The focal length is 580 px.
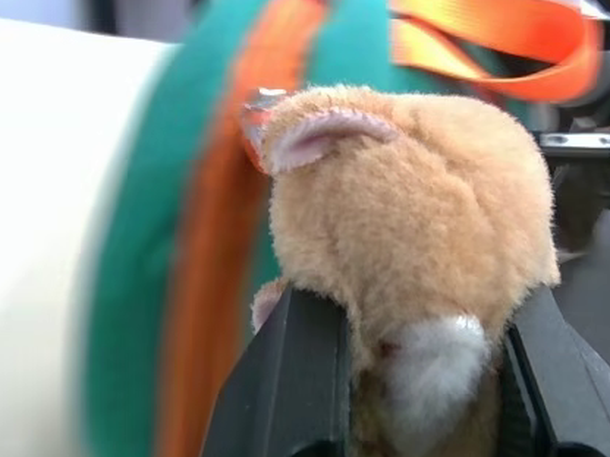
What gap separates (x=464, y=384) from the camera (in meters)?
0.069

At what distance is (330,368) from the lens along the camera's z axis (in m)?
0.065

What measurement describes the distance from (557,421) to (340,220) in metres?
0.035

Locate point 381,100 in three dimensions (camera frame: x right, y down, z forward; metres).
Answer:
(0.011, -0.019, 0.084)

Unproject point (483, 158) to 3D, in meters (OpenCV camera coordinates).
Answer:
(0.025, -0.010, 0.078)

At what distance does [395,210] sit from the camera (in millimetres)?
73

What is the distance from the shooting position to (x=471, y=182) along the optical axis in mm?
76

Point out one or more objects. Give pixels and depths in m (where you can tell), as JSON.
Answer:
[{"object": "backpack", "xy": [186, 245]}, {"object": "plush charm", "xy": [408, 214], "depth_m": 0.072}]

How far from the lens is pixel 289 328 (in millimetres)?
70

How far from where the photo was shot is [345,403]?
63 mm

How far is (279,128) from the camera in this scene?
0.267ft

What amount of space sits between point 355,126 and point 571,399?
0.143 ft

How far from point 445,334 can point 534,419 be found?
0.045 feet

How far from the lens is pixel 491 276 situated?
71 millimetres
